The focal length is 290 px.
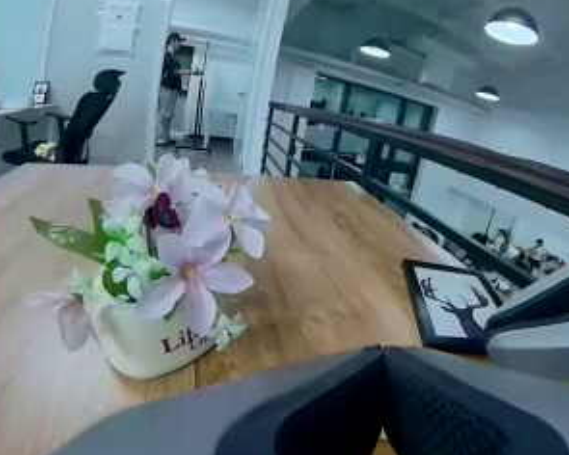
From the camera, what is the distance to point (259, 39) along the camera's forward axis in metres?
2.89

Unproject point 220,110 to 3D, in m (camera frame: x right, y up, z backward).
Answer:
(-1.182, 2.019, -5.063)

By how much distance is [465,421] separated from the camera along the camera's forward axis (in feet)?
0.18

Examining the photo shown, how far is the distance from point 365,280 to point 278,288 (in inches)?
5.27

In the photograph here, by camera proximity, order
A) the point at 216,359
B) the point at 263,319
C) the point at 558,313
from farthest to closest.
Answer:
the point at 263,319 → the point at 216,359 → the point at 558,313

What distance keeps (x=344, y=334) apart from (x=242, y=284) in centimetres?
17.3

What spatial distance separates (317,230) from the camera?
0.59m

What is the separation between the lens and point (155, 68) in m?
2.61

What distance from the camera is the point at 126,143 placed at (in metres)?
2.83

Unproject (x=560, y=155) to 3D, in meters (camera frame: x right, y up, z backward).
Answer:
(5.253, 1.422, -3.877)

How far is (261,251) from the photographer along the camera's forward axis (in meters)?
0.20

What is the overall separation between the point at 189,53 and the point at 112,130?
110.13 inches

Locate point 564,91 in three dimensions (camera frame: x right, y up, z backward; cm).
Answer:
(505.9, 262.5, -344.4)

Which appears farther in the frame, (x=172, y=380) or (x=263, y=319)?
(x=263, y=319)

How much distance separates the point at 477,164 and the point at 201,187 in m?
0.63

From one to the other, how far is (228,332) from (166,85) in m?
5.42

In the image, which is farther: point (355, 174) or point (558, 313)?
point (355, 174)

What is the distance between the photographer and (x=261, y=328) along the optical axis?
326 millimetres

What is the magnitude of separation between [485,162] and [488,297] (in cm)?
34.2

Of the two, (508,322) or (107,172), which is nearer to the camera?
(508,322)

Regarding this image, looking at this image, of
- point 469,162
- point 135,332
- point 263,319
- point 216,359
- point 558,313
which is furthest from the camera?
point 469,162

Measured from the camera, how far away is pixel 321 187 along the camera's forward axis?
0.87 meters

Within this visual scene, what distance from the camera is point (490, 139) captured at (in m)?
5.14
